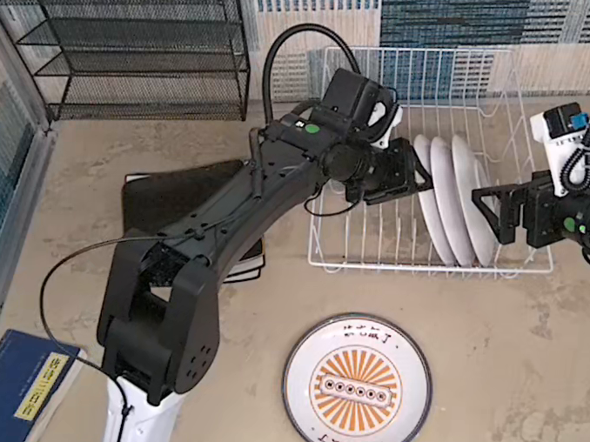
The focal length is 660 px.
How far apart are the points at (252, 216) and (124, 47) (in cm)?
66.7
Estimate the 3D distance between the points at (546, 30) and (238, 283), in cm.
67.8
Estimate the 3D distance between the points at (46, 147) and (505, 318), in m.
0.849
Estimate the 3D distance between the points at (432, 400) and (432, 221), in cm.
23.4
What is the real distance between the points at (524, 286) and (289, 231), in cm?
37.0
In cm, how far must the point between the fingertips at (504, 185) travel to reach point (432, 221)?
12.9
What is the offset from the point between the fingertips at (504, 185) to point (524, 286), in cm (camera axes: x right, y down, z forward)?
7.9, 15.5, 19.0
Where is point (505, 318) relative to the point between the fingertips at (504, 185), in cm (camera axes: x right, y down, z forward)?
4.4, 19.7, 16.8
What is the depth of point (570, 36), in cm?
117.2
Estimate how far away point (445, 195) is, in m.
0.894
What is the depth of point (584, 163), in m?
0.680
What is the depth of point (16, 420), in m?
0.861
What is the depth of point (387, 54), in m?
1.176
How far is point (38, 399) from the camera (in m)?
0.872
